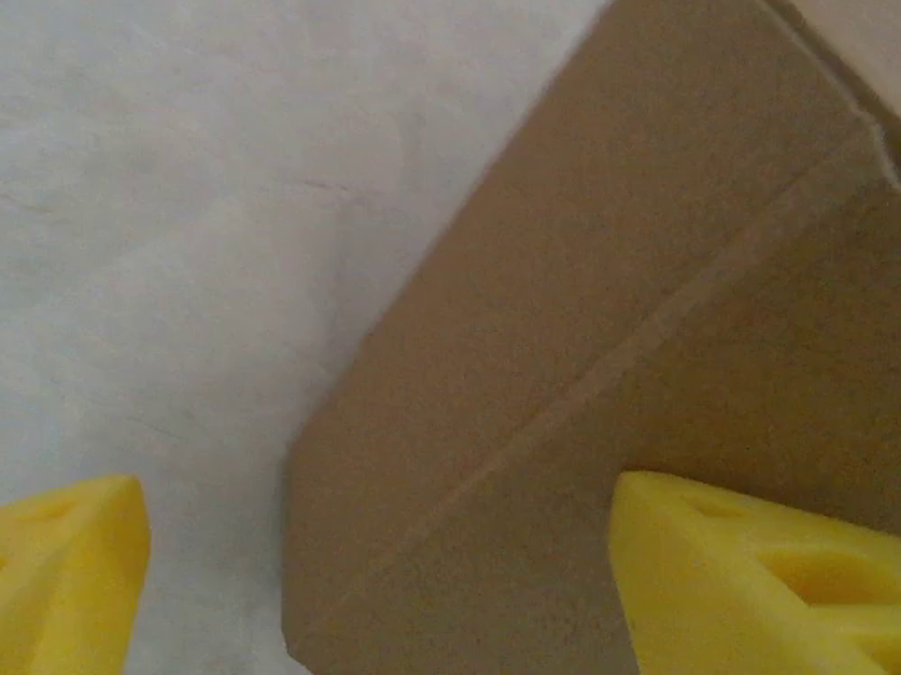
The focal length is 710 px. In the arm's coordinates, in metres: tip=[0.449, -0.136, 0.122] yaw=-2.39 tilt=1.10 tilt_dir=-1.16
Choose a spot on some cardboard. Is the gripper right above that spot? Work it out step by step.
Cardboard: at (697, 278)
Spot straight below the gripper: (142, 583)
Offset right in the image ≈ 0.011 m
Offset up in the image ≈ 0.018 m
Image right, in the arm's axes = (cos(yaw), sin(yaw)) = (cos(-2.39), sin(-2.39)) = (-0.731, -0.683)
Image up, in the arm's axes = (-sin(yaw), cos(yaw)) = (0.683, -0.731)
Move = offset right × image right + offset up × image up = 0.011 × (-0.731, -0.683) + 0.018 × (0.683, -0.731) = (0.004, -0.021) m
Goal = tip + move = (0.449, -0.136) + (0.004, -0.021) = (0.453, -0.157) m
Distance to move = √(0.004² + (-0.021)²) = 0.021 m
Lined up (within 0.02 m)? 0.021 ≥ 0.02, so no
